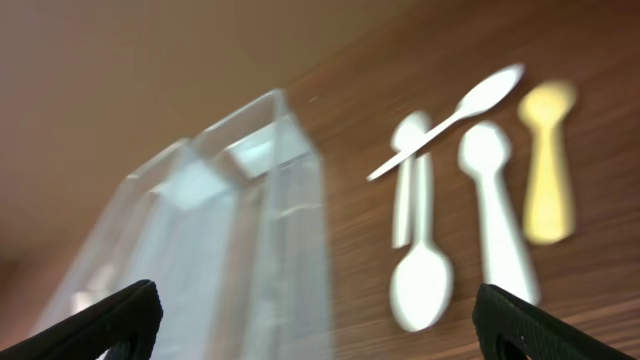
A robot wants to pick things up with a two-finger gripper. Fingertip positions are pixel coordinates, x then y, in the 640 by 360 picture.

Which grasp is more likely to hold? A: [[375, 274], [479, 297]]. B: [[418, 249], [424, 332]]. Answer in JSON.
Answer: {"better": "A", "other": "slips"}

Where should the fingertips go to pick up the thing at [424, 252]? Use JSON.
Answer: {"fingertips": [[382, 281], [467, 293]]}

